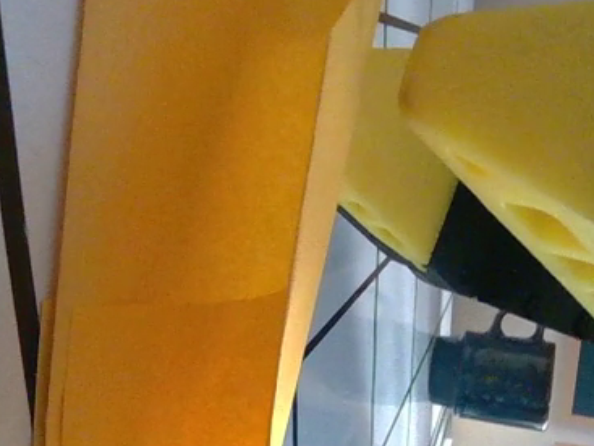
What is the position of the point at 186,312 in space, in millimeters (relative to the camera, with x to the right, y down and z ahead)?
(-16, 13, 93)

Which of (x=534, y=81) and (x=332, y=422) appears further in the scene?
(x=332, y=422)

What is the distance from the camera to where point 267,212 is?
9.1cm

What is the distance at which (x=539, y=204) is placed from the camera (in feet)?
0.296

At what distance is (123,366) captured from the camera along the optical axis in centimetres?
9.0

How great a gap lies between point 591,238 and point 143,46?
66 mm

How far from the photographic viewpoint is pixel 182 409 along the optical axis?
0.094 metres

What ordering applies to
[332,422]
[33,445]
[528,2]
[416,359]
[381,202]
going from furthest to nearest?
[528,2]
[416,359]
[332,422]
[381,202]
[33,445]

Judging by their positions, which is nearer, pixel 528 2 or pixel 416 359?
pixel 416 359

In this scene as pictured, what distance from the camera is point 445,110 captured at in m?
0.093

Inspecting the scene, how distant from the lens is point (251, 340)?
9.5cm

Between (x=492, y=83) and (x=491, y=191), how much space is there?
16mm

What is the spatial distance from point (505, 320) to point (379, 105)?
0.378 metres

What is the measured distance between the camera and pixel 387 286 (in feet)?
0.981

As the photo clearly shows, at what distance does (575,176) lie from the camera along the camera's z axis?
86mm

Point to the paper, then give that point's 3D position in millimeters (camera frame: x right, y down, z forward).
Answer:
(195, 212), at (-15, -1, 92)

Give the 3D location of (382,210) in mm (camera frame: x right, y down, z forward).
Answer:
(21, -3, 161)

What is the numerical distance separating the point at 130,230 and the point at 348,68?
0.127 feet
